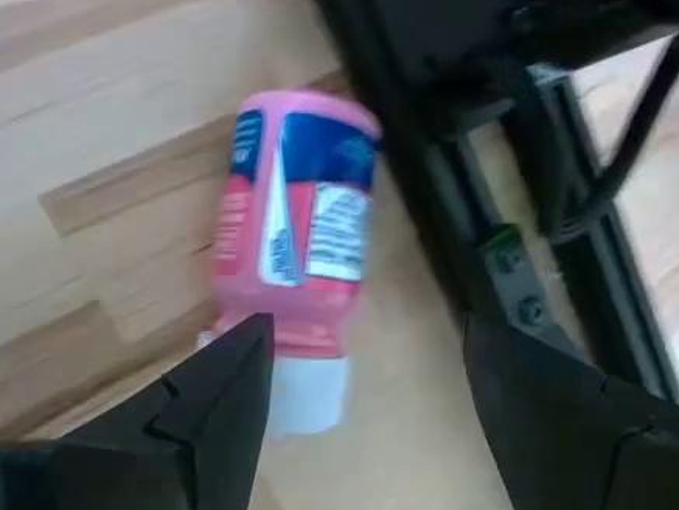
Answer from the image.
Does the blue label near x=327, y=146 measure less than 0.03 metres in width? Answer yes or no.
Yes.
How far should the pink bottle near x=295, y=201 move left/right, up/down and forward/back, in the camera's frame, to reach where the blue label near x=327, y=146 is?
Right 0.007 metres, up 0.013 metres, forward 0.004 metres.
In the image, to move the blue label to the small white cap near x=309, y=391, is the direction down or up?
Down.
